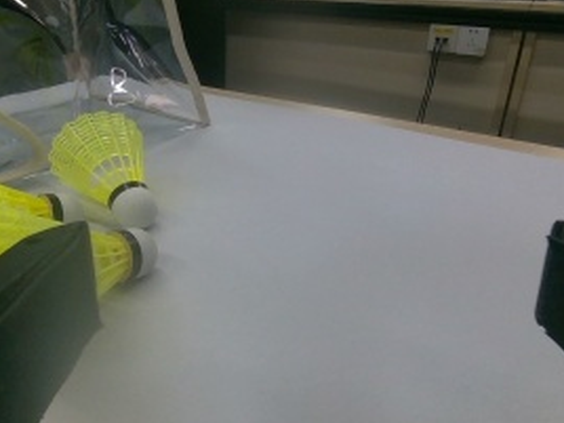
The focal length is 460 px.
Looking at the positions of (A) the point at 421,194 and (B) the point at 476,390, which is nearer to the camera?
(B) the point at 476,390

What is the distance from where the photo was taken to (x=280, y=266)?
254mm

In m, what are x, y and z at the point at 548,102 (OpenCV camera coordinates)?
(0.785, -0.323, 1.349)

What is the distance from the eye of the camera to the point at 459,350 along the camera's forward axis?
199mm

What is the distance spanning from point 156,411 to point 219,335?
4.4 centimetres

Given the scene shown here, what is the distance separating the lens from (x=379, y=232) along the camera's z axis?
287 millimetres

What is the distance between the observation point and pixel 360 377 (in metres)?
0.185

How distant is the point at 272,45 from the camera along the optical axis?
172.5 centimetres

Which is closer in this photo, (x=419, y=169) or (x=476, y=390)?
(x=476, y=390)

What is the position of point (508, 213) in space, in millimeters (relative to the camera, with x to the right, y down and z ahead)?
(152, 1, 309)

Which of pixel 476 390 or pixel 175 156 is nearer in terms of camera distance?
pixel 476 390

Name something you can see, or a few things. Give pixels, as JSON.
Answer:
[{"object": "bag", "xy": [19, 38]}]

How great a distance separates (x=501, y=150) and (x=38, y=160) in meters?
0.391

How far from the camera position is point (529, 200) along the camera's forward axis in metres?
0.326

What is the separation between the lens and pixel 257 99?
0.565 meters

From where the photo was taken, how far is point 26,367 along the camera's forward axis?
64mm

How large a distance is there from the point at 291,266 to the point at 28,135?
0.702ft

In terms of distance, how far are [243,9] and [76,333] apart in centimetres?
184.8
